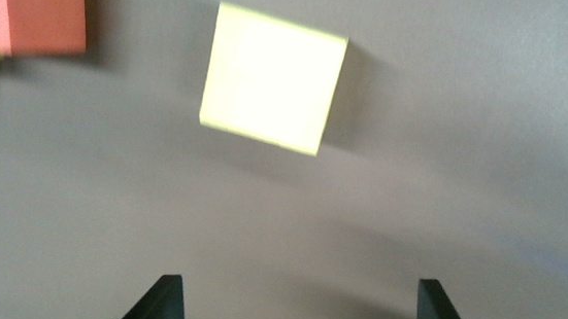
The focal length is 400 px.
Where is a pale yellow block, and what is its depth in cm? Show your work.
Pixel: (275, 67)
Edges: (210, 62), (332, 97)
Size in the image = sqrt((332 - 210)**2 + (97 - 62)**2) = 127 px
Physical size ~ 6.3 cm
Depth = focal length * physical size / size in the image = 400 * 6.3 / 127 = 19.8 cm
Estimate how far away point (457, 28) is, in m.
0.239
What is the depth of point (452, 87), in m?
0.249
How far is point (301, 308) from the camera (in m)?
0.306
